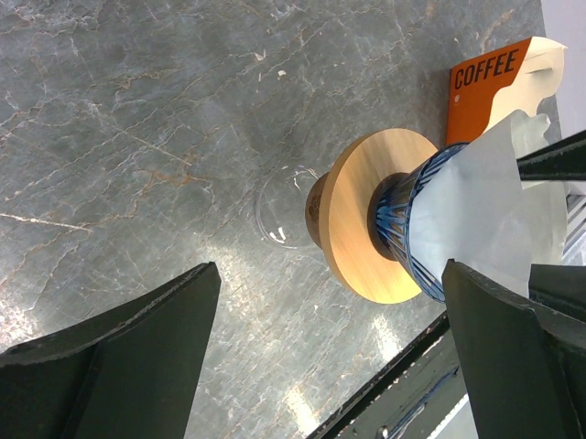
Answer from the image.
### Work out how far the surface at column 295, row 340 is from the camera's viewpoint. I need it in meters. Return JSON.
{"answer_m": 0.404}

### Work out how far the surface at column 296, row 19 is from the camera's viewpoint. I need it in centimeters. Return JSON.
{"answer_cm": 37.7}

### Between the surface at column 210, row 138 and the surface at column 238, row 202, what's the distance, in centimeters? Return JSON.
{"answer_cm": 6.0}

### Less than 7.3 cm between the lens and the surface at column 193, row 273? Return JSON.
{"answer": false}

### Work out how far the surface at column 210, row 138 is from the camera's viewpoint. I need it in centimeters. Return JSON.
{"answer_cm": 34.5}

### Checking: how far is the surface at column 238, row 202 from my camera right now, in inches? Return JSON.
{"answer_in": 14.3}

